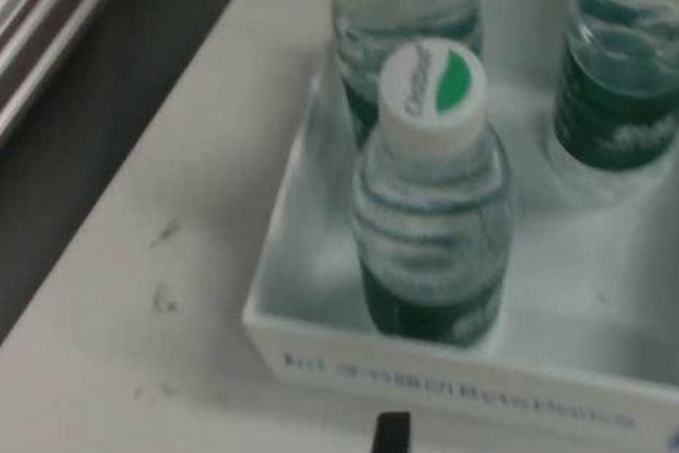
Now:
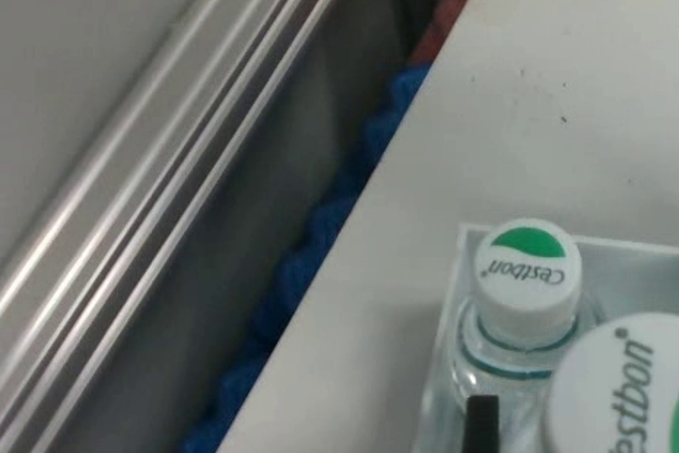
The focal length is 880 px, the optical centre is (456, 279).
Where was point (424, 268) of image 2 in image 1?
[328, 14]
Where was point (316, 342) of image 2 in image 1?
[220, 76]
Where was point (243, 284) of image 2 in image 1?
[159, 101]
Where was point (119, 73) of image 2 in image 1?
out of view
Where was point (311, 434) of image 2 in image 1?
[214, 156]
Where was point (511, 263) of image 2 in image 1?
out of view
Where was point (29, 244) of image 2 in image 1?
out of view
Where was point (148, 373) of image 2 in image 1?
[61, 169]
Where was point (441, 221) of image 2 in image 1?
out of view
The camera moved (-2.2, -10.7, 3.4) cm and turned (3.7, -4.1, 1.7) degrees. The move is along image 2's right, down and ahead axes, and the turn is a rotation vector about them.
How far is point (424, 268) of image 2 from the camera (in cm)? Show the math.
Same point in image 1: (328, 14)
Lens distortion: small
Corrected for the turn = (328, 14) rotated by (-3.7, 4.1, -1.7) degrees = (387, 80)
Shift in y = 80 - 268 = -188 px
Pixels from centre = 80 - 279 = -199 px
Depth = (focal length * move down - pixels from centre * move ahead) / shift = (880 * (-10.7) - (-199) * 3.4) / (-188) = (-9416 - (-676.6)) / (-188) = -8739.4 / (-188) = 46.5 cm
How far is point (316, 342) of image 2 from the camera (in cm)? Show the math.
Same point in image 1: (220, 76)
Lens distortion: small
Corrected for the turn = (220, 76) rotated by (-3.7, 4.1, -1.7) degrees = (284, 144)
Shift in y = 144 - 342 = -198 px
Pixels from centre = 144 - 279 = -135 px
Depth = (focal length * move down - pixels from centre * move ahead) / shift = (880 * (-10.7) - (-135) * 3.4) / (-198) = (-9416 - (-459)) / (-198) = -8957 / (-198) = 45.2 cm
